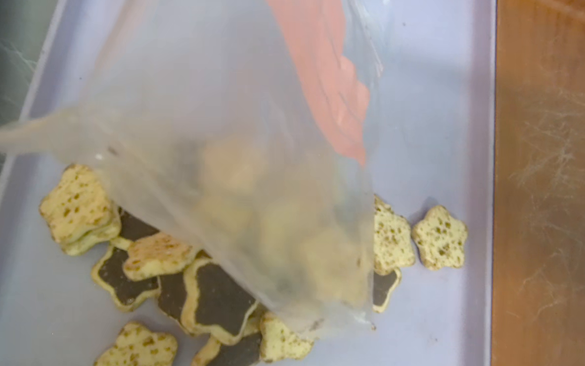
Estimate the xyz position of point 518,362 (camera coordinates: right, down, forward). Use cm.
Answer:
(11.9, 9.0, 18.1)

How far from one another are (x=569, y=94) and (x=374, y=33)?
5.64 inches

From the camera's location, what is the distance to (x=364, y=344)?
156mm

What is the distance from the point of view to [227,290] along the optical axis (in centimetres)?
11.4

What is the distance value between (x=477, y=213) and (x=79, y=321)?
0.200m

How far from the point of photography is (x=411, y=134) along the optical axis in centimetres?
19.5

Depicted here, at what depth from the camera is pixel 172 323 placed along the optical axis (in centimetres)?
12.9

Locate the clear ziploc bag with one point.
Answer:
(230,133)

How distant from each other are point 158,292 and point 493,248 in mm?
176

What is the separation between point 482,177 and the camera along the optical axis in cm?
19.5

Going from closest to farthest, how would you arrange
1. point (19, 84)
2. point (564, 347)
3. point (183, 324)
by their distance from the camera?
point (183, 324) → point (19, 84) → point (564, 347)

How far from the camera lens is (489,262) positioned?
17.9 centimetres

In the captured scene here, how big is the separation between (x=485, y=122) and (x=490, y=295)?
0.090m

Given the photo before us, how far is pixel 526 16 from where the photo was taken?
9.81 inches

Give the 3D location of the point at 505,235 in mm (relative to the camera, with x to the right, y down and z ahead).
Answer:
(118, 29, 199)

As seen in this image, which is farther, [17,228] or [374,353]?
[374,353]

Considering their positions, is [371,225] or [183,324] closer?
[183,324]

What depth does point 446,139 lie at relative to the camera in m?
0.202
